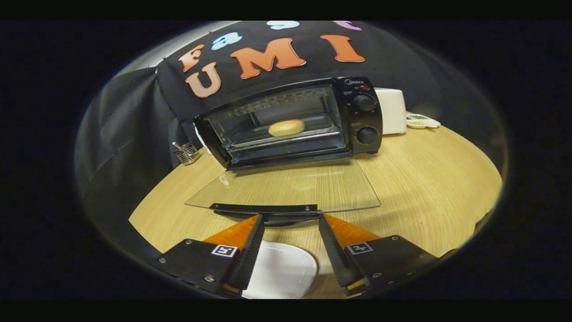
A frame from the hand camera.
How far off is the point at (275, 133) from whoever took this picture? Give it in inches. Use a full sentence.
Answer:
The range from the camera to the point at (275, 133) is 12.0 inches.
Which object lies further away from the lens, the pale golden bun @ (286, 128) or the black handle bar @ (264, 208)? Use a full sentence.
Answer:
Between the pale golden bun @ (286, 128) and the black handle bar @ (264, 208), the greater distance from the camera belongs to the pale golden bun.
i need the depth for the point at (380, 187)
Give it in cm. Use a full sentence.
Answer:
The distance from the camera to the point at (380, 187) is 20.0 centimetres.
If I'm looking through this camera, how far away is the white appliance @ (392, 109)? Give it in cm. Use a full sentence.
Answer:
The camera sees the white appliance @ (392, 109) at a depth of 28.6 centimetres.
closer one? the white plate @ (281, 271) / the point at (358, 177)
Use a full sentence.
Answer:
Between the white plate @ (281, 271) and the point at (358, 177), the lens is nearest to the white plate @ (281, 271).
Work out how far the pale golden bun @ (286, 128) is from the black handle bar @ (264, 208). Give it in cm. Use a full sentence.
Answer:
As the crow flies, the pale golden bun @ (286, 128) to the black handle bar @ (264, 208) is 18.7 centimetres.
